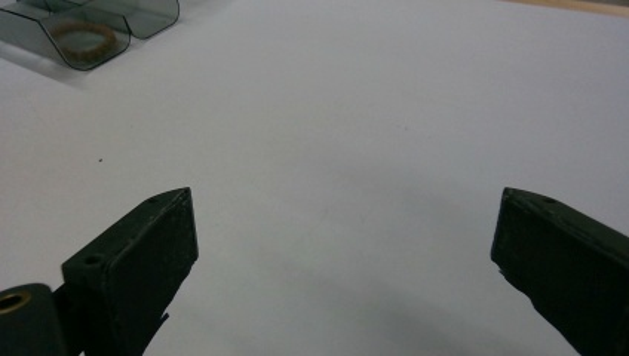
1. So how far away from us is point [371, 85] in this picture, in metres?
0.231
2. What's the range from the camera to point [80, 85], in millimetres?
247
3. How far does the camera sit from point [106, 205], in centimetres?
16.8
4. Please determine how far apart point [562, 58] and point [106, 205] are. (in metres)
0.327
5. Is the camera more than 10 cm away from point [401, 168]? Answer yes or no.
yes
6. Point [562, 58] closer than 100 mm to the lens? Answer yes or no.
no
